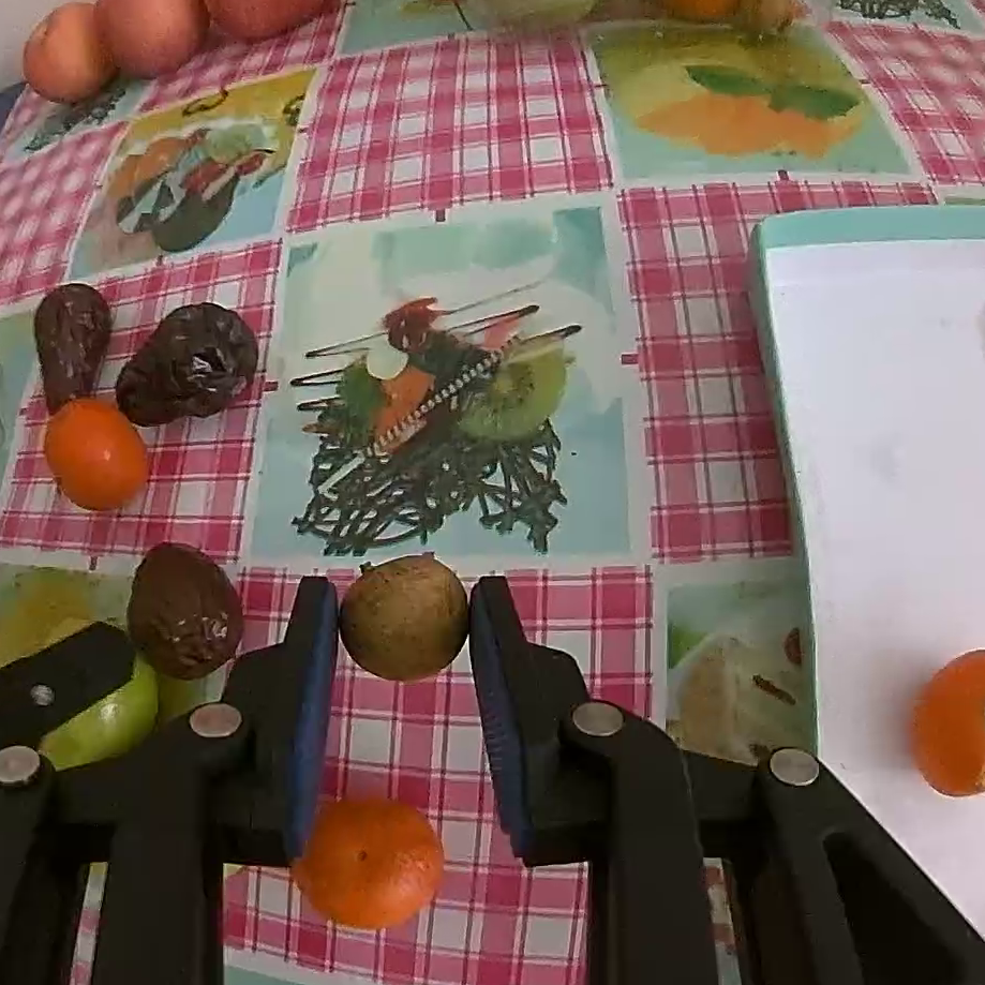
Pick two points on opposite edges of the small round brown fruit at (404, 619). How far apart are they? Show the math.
Real size ~ 2.4 cm
Endpoints: (404, 557), (404, 681)
Size in the image = 681 - 557 = 124 px
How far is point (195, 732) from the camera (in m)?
0.074
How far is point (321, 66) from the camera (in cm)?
29.2
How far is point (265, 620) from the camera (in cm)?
18.8
